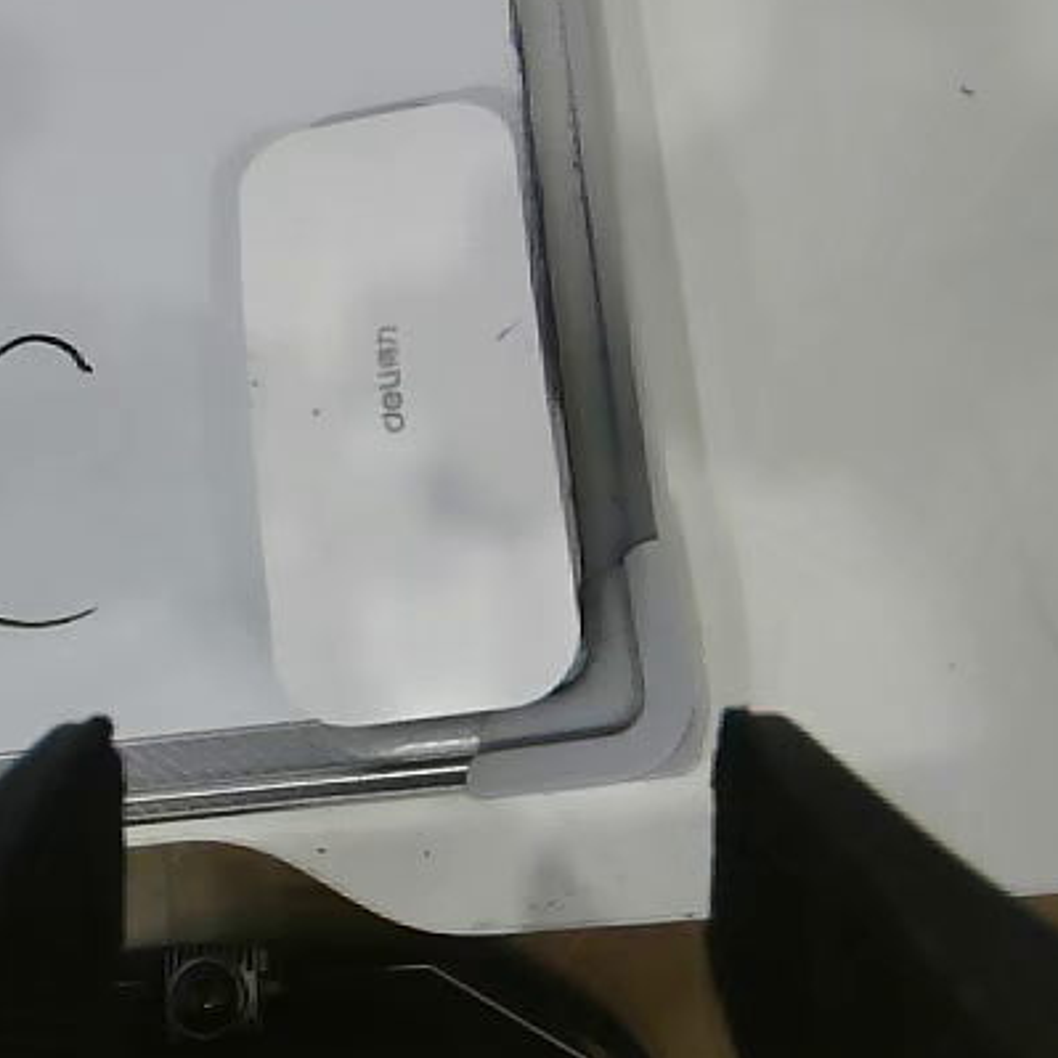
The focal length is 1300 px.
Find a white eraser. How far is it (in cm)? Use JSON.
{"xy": [420, 566], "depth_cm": 25.1}
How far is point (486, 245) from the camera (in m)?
0.264
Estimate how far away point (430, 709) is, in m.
0.249
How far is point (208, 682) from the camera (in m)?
0.283
